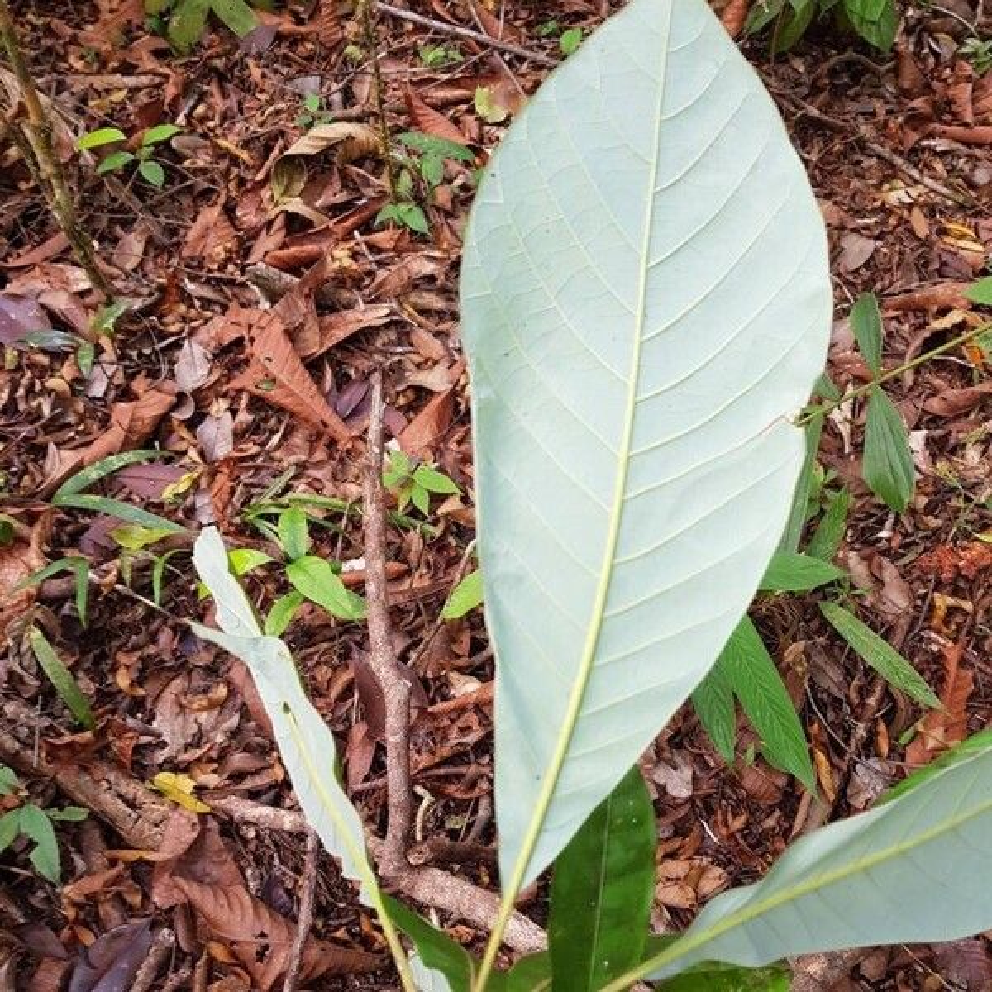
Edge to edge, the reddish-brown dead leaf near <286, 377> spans 0.049 metres.
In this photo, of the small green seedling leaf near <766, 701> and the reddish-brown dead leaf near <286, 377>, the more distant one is the reddish-brown dead leaf.
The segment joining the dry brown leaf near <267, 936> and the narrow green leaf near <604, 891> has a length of 0.513 metres.
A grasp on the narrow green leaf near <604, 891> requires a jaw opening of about 0.048 metres.
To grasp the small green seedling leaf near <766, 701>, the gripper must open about 0.034 metres.
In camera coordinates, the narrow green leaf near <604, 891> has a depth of 0.717 metres.
